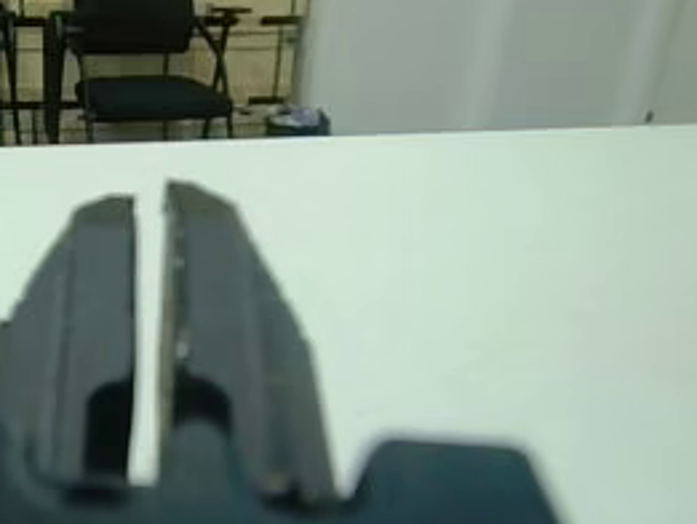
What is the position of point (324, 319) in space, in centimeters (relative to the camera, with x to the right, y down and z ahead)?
(-1.1, 2.6, 36.9)

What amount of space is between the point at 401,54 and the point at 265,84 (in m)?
0.48

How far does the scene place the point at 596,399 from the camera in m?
0.34

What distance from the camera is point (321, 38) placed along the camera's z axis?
266.6 centimetres

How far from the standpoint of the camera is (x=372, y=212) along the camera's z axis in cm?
50.2

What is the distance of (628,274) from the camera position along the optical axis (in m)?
0.45

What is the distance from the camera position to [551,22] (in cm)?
274.3

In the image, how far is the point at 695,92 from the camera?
257.4cm

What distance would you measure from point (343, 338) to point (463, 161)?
29.1 cm

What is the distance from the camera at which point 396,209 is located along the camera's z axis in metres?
0.51

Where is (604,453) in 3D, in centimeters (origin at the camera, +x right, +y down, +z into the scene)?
(8.7, 6.7, 30.6)

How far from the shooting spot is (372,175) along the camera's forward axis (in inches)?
22.33

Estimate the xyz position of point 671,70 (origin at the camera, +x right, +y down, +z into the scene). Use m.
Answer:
(0.926, -0.565, 2.661)

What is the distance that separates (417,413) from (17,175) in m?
0.33

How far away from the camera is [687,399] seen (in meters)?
0.35
